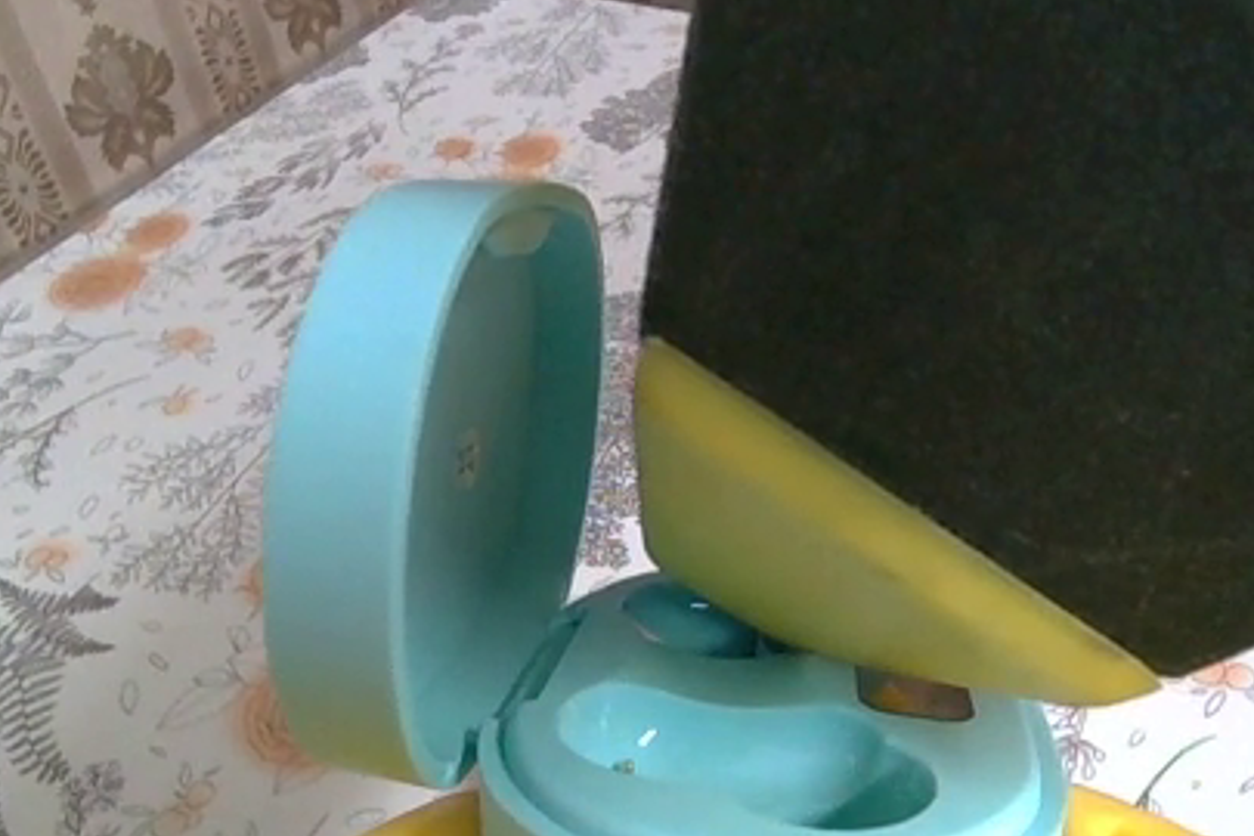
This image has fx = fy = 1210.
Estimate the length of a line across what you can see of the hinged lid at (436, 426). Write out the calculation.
Real size ≈ 3.6 cm
Opposite edges: (379, 771), (477, 185)
Apparent size = √((477 - 379)² + (771 - 185)²) = 594 px
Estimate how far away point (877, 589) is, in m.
0.073
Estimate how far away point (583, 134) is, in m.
0.609
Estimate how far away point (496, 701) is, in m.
0.090
